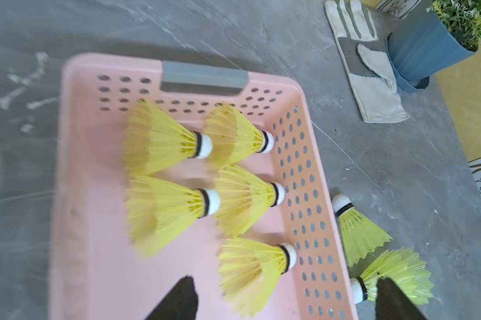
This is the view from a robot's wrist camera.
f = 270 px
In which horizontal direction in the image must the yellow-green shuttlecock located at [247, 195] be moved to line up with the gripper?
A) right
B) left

A

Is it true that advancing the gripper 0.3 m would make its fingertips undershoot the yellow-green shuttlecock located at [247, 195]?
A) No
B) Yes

A

